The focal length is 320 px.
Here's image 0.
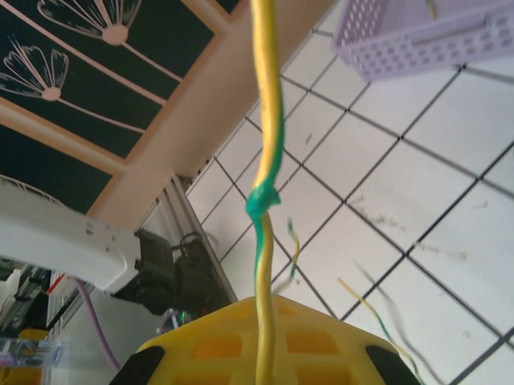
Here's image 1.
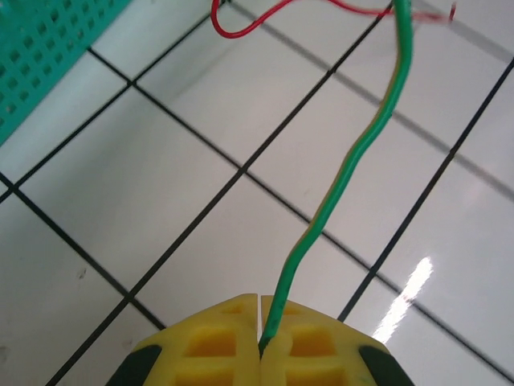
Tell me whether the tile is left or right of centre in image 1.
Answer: left
